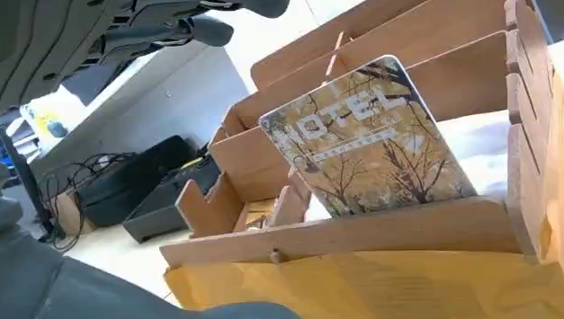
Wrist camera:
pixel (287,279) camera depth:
7.0 inches
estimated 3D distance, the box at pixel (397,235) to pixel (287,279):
2.6 inches
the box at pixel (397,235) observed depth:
5.2 inches
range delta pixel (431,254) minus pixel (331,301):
-1.6 inches
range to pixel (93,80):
27.0 inches
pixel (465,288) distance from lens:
5.0 inches
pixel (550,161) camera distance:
5.5 inches
